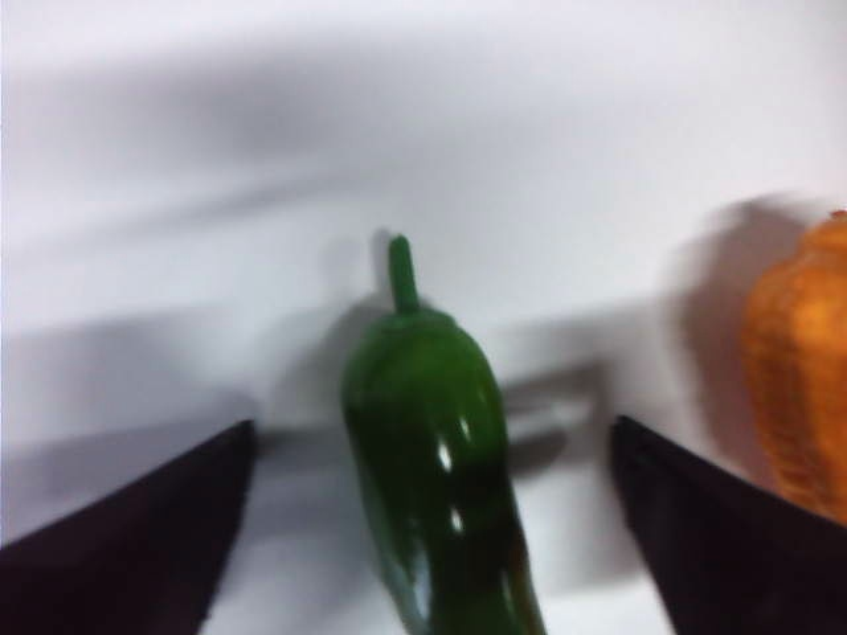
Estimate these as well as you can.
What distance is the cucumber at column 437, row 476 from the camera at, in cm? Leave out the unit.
10.9
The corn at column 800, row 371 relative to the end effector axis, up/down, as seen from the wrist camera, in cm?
up 2.3
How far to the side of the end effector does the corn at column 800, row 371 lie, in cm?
right 6.9
